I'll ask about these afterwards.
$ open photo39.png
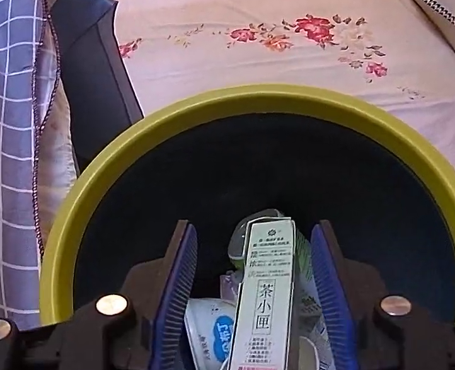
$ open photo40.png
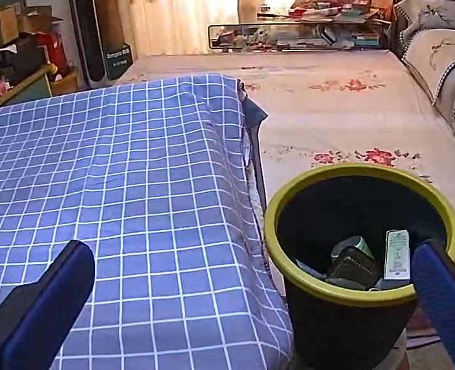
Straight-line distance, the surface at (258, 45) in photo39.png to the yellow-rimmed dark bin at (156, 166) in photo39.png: 86.0cm.
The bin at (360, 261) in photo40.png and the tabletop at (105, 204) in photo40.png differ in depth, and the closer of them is the tabletop.
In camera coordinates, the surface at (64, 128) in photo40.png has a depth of 57.3cm.
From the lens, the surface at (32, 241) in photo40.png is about 37.3cm away.
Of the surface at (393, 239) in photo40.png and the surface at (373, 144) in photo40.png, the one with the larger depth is the surface at (373, 144) in photo40.png.
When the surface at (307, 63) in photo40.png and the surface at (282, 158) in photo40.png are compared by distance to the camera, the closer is the surface at (282, 158) in photo40.png.
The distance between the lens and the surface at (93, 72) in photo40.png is 254.1cm.
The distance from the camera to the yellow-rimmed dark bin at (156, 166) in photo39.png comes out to 24.4cm.
